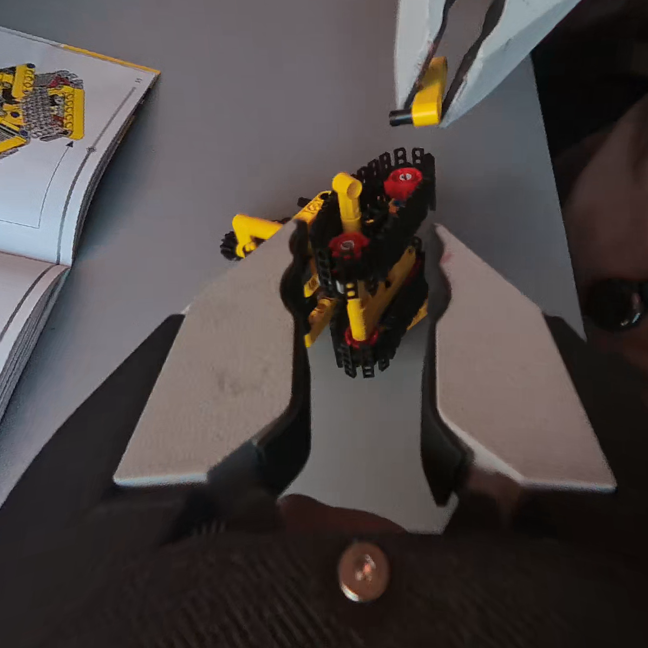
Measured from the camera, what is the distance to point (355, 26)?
0.260m

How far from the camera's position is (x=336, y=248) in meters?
0.140

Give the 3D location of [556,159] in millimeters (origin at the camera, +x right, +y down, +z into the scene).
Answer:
(189, -134, 318)

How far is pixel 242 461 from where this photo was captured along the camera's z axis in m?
0.071

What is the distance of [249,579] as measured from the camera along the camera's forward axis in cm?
5.5

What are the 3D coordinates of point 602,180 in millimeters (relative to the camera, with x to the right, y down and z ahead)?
(187, -97, 261)

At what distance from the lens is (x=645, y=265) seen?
237mm

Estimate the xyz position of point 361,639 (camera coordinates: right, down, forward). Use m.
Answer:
(0.005, 0.032, 0.049)

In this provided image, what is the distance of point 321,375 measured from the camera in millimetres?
207

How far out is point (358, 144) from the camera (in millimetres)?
240

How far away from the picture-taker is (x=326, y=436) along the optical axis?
0.202 meters

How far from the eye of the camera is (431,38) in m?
0.125
